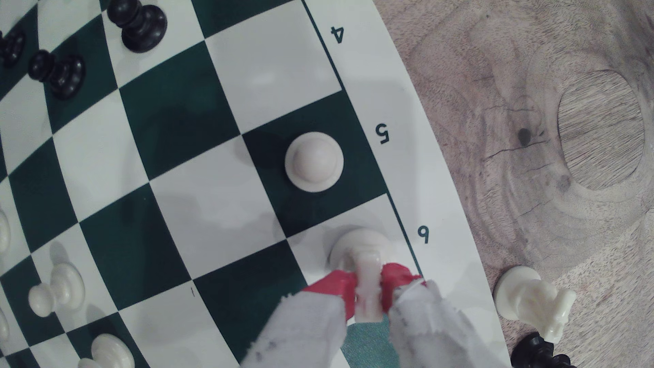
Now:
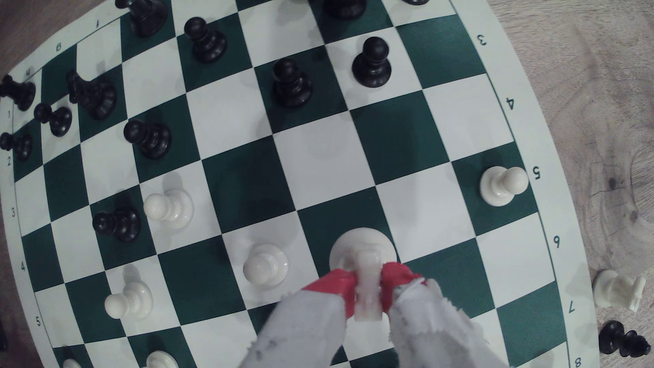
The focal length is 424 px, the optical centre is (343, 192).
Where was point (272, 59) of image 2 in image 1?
[54, 46]
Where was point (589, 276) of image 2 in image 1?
[485, 279]
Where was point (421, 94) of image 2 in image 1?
[203, 45]
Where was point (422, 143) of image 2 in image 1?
[201, 114]
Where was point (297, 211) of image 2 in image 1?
[79, 219]
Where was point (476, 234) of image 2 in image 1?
[287, 235]
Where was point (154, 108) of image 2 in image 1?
out of view
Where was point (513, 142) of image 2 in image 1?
[341, 91]
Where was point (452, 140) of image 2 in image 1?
[244, 102]
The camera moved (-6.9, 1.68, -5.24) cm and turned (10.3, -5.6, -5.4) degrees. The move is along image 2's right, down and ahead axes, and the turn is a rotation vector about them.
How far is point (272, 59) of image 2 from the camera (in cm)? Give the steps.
In image 1: (54, 46)
Lens distortion: too large to triangulate
Depth ≈ 19.7 cm
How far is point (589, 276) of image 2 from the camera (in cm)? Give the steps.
In image 1: (485, 279)
Lens distortion: too large to triangulate
Depth ≈ 18.3 cm
